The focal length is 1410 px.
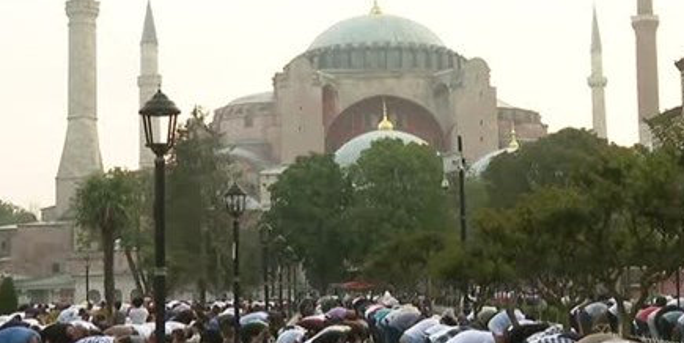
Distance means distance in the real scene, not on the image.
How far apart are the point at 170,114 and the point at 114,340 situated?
315 cm

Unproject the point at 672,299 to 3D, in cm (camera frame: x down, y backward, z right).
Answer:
(283, -3099, 728)

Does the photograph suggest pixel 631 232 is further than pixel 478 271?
No

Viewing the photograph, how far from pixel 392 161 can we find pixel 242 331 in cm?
3112

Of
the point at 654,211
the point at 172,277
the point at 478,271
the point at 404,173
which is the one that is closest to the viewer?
the point at 654,211

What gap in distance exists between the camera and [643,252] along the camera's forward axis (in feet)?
60.7

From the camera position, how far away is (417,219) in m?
52.6

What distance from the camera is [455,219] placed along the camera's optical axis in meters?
56.0

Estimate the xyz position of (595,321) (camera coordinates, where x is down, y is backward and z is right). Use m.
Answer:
(2.07, -19.37, 3.48)

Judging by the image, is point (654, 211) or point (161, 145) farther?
point (654, 211)

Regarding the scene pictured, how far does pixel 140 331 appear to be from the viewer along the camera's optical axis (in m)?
16.0

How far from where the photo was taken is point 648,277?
18433 millimetres

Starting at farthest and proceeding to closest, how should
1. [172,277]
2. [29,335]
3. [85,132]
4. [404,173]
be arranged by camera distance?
[85,132] > [404,173] > [172,277] > [29,335]

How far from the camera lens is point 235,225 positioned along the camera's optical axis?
1866 centimetres

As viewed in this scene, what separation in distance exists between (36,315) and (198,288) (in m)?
20.0

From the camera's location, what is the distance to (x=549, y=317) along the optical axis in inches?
1222

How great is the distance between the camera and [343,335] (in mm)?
15636

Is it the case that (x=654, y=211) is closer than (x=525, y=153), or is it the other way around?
(x=654, y=211)

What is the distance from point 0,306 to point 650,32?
36.0m

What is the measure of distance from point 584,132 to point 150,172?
16356 mm

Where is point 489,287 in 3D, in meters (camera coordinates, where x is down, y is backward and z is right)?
(2.46, -30.05, 3.15)

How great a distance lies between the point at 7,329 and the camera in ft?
45.3

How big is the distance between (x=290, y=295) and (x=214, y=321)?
95.4 ft
